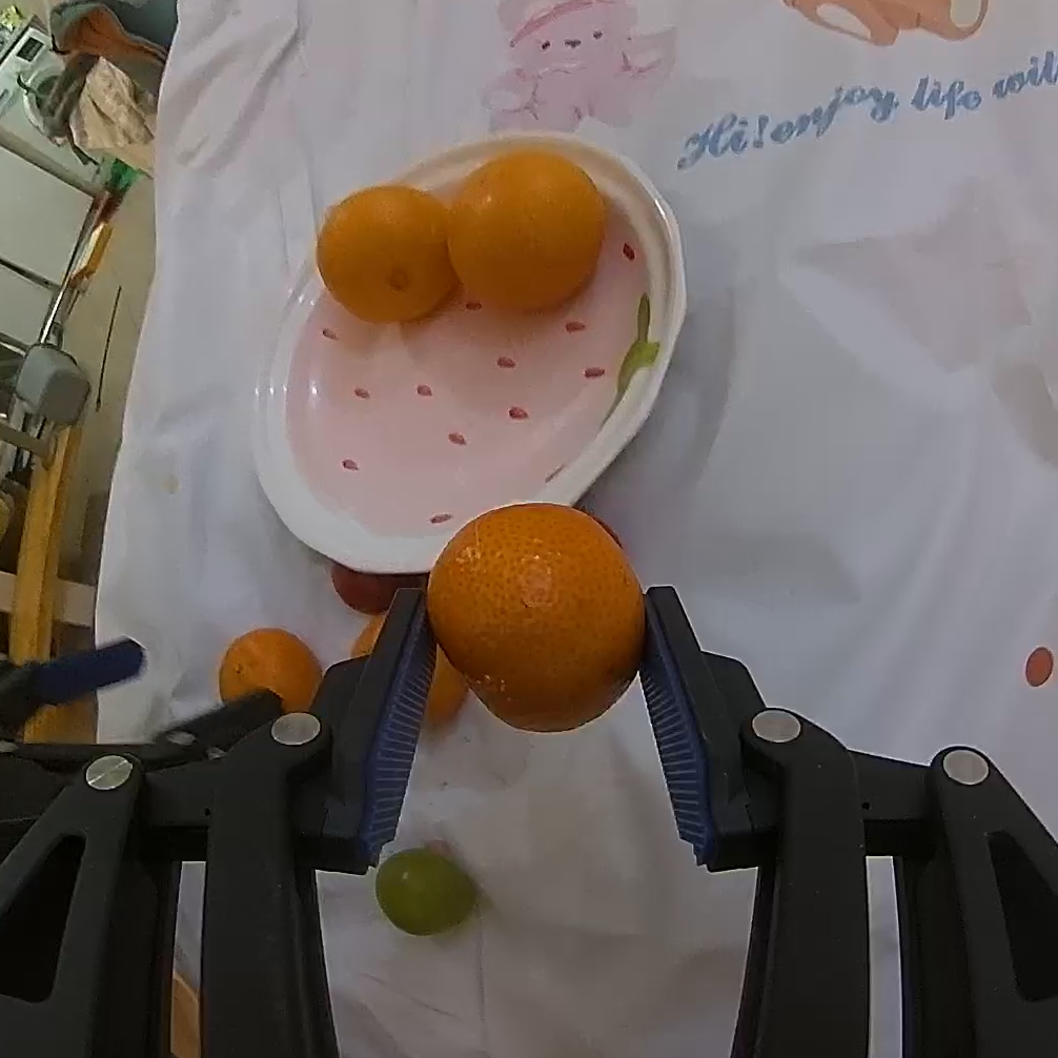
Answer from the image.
the green grape is the destination; in depth from the camera, the orange at <535, 604> goes farther
The vertical direction in the picture that takes the orange at <535, 604> to the green grape is down.
